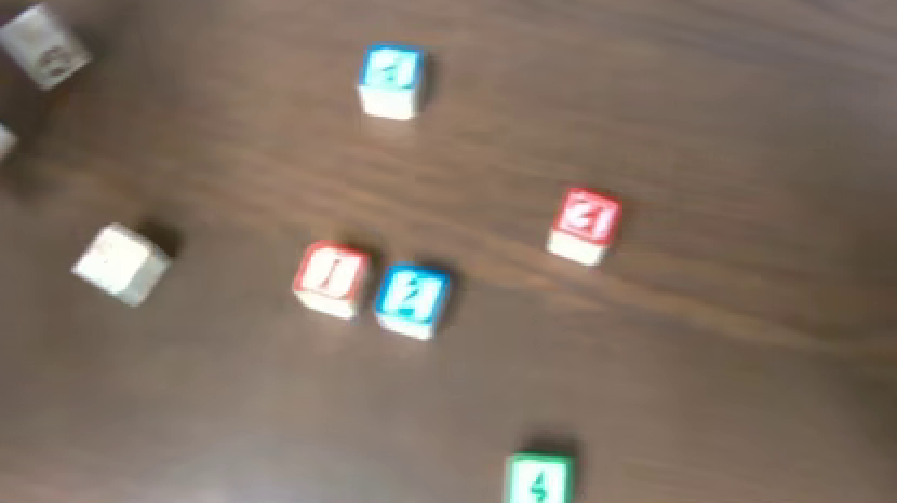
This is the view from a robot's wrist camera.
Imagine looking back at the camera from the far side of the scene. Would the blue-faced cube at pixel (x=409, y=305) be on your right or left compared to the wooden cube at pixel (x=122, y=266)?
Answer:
left
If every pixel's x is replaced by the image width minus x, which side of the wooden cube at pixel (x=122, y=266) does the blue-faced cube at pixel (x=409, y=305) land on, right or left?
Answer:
left
